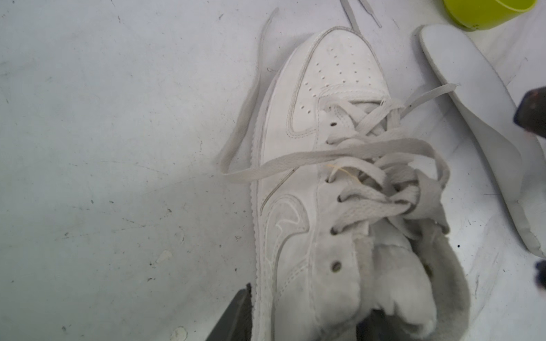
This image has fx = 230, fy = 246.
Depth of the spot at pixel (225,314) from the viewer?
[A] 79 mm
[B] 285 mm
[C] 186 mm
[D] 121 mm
[A] 79 mm
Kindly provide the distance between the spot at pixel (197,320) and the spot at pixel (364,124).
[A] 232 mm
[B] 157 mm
[B] 157 mm
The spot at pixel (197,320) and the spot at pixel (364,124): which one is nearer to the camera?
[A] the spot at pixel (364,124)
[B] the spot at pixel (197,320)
[A] the spot at pixel (364,124)
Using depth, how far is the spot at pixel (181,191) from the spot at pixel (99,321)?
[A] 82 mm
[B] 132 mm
[A] 82 mm
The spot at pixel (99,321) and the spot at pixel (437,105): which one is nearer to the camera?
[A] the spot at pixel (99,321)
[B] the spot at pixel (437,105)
[A] the spot at pixel (99,321)
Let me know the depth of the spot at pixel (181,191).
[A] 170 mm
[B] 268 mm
[A] 170 mm
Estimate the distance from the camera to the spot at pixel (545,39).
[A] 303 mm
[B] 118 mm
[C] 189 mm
[A] 303 mm
